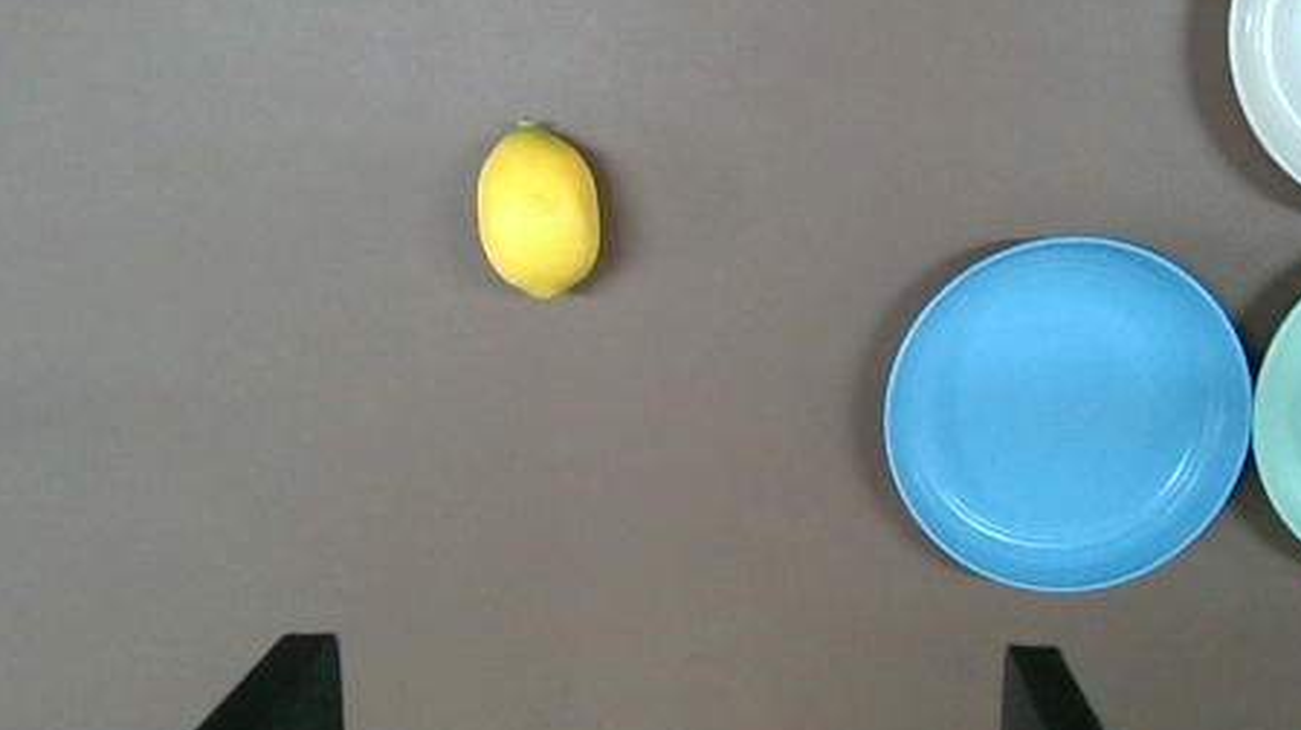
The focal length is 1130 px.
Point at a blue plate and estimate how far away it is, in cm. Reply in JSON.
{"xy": [1070, 412], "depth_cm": 62.4}
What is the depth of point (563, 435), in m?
0.64
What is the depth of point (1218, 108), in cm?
60.0
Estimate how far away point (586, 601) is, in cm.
65.5
